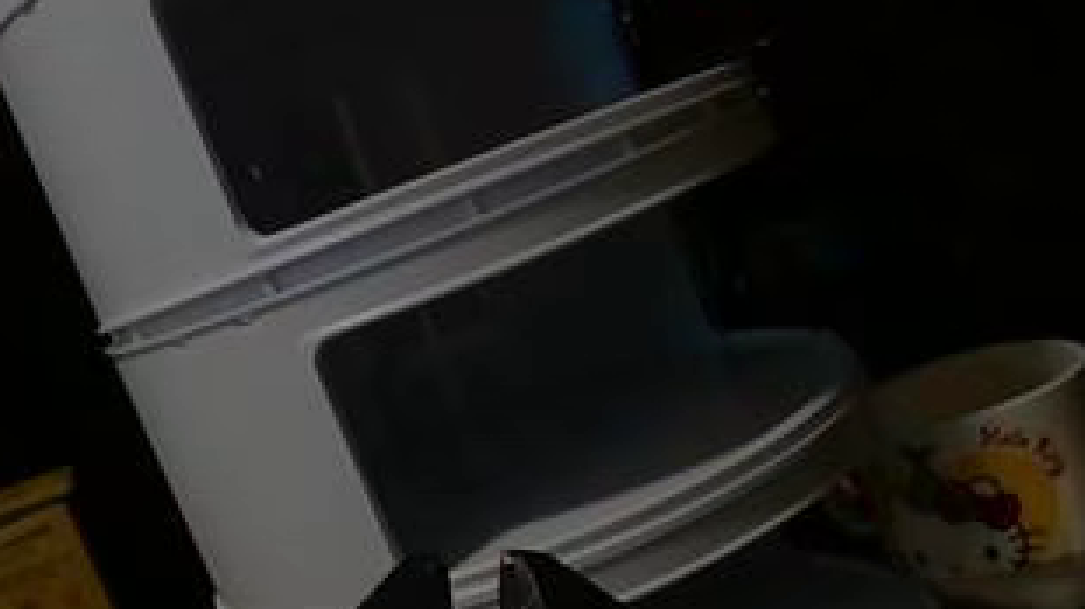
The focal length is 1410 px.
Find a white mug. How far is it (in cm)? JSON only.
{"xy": [1002, 477], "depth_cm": 47.9}
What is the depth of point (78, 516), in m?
0.670
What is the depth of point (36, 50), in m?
0.421
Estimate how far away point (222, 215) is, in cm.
40.8
